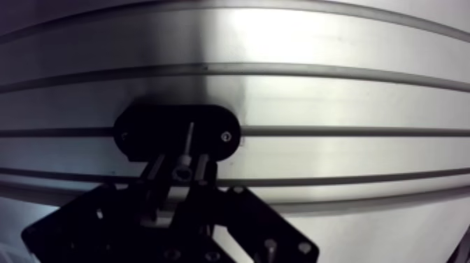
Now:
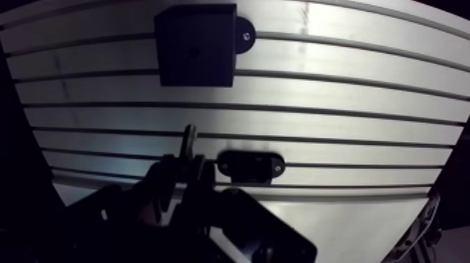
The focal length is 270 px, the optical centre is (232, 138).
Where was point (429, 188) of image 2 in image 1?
out of view
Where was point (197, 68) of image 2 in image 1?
out of view
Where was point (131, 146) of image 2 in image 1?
[6, 115]
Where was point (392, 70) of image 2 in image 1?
out of view
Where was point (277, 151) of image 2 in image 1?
[221, 100]
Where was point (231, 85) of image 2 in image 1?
out of view
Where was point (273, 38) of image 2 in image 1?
out of view
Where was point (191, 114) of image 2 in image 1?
[69, 38]
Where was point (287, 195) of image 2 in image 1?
hidden
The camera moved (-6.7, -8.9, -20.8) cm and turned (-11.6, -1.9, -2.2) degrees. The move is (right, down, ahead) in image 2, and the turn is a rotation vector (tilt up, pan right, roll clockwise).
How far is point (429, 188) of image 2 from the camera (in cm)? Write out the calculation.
Same point in image 1: out of view, so can't triangulate
Estimated depth ≈ 43.7 cm
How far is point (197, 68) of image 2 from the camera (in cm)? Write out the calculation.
Same point in image 1: out of view, so can't triangulate
Estimated depth ≈ 25.5 cm
